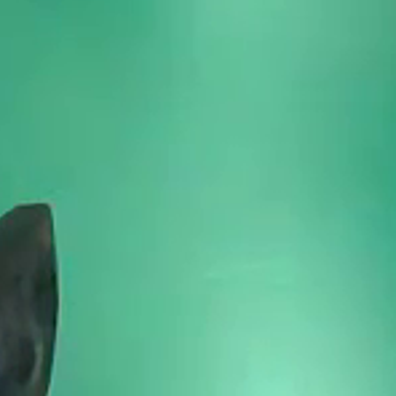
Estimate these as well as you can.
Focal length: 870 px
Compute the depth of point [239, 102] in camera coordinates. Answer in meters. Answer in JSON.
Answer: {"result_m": 0.312}
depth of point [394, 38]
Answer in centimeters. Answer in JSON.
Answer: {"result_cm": 33.4}
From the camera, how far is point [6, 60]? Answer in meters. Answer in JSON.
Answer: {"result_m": 0.310}
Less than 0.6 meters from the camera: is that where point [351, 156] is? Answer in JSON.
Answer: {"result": true}
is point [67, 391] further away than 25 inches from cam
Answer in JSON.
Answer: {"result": false}
